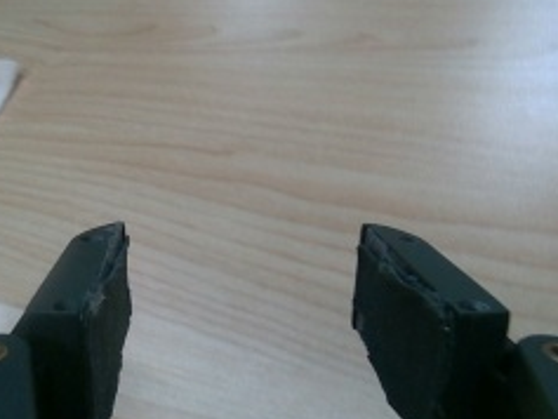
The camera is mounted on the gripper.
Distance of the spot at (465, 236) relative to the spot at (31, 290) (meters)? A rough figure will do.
Roughly 0.16 m in a straight line.
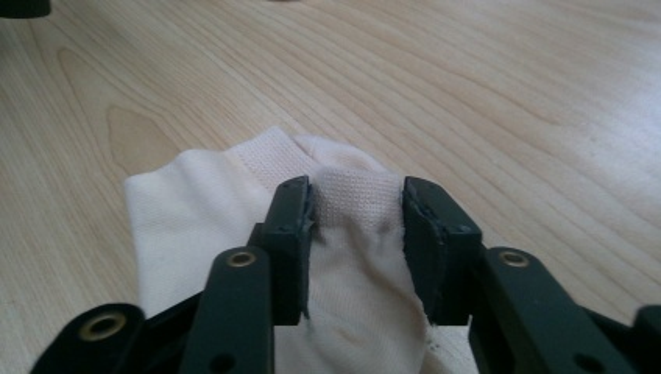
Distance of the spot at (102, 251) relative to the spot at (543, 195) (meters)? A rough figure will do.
Roughly 0.16 m in a straight line.
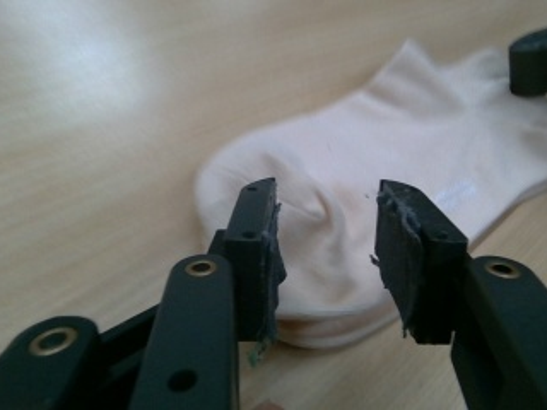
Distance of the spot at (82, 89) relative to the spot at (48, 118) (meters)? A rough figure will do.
Roughly 0.02 m in a straight line.
